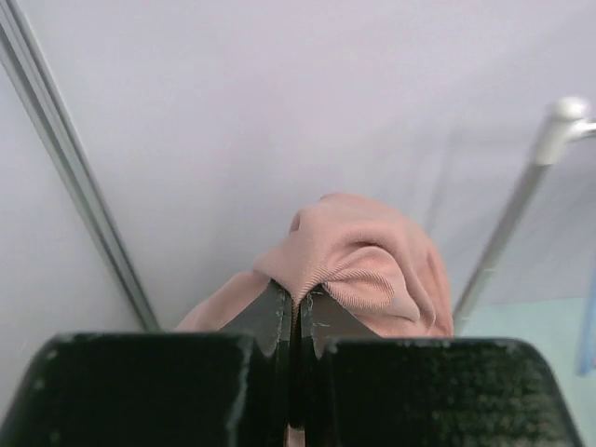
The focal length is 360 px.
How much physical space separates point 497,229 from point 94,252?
1.893 ft

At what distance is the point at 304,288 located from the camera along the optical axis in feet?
0.357

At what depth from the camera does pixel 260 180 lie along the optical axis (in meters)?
0.579

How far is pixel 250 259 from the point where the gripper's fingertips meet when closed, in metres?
0.550

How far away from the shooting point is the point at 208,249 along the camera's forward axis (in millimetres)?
662

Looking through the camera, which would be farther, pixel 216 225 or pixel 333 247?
pixel 216 225

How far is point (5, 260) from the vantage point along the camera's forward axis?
381 millimetres

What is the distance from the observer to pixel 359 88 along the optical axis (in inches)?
19.80

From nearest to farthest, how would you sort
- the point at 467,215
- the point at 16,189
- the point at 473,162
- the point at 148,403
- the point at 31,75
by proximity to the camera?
the point at 148,403
the point at 16,189
the point at 31,75
the point at 473,162
the point at 467,215

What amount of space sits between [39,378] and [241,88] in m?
0.503

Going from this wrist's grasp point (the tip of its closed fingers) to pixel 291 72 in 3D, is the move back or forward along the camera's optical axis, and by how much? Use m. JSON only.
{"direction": "forward", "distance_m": 0.333}

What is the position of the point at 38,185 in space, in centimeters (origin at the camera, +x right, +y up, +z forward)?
(-32.3, 5.0, 44.3)

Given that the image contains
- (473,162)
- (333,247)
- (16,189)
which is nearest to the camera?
(333,247)

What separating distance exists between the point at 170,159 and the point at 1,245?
236 millimetres

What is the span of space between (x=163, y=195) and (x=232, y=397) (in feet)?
1.938

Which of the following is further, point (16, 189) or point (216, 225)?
point (216, 225)

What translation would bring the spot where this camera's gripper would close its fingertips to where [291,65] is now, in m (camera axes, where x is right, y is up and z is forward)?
(-0.010, 0.230, 0.329)

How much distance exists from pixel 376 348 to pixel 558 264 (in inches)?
36.86

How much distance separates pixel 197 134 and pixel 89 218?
0.688 feet

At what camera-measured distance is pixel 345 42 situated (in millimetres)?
465

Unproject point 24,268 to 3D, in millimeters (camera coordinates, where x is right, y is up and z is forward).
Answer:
(-314, -48, 409)

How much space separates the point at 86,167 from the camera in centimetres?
52.7

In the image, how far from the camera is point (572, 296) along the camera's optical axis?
0.868 meters

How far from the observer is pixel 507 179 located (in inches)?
24.53

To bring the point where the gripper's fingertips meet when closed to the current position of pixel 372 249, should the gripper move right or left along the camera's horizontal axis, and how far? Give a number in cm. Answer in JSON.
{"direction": "right", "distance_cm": 2.8}

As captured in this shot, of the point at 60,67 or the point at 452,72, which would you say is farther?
the point at 452,72

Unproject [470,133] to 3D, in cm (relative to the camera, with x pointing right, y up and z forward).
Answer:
(26.3, 14.4, 56.1)
